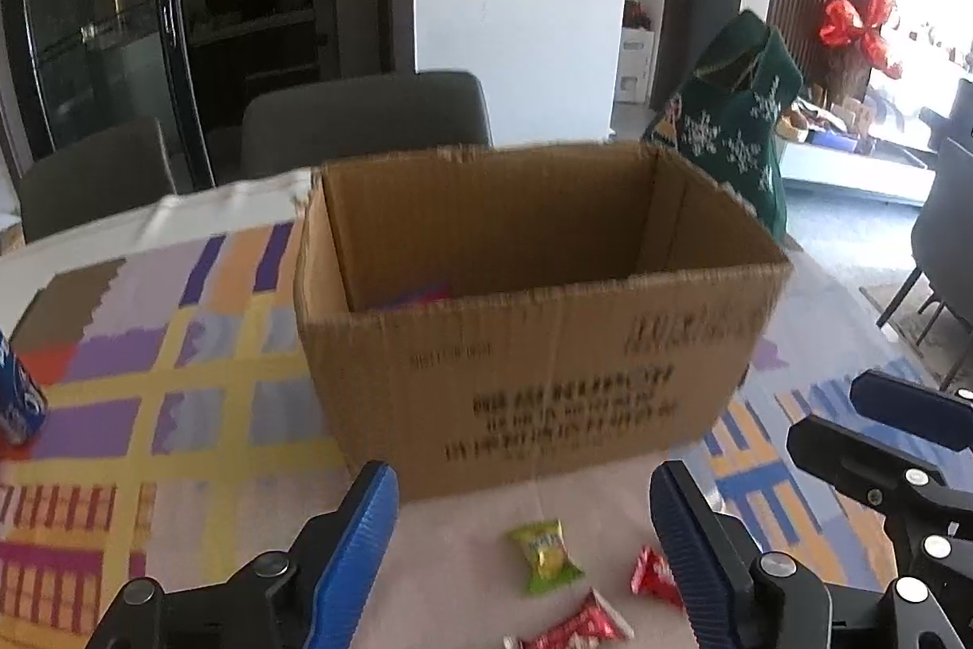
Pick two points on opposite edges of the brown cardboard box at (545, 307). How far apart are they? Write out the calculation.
Actual size ≈ 19.9 cm
Opposite edges: (524, 149), (568, 468)
Size in pixels = √((568 - 524)² + (468 - 149)²) = 322 px
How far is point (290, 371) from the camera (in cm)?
34.7
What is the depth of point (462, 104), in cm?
65.2
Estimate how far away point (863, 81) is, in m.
1.938
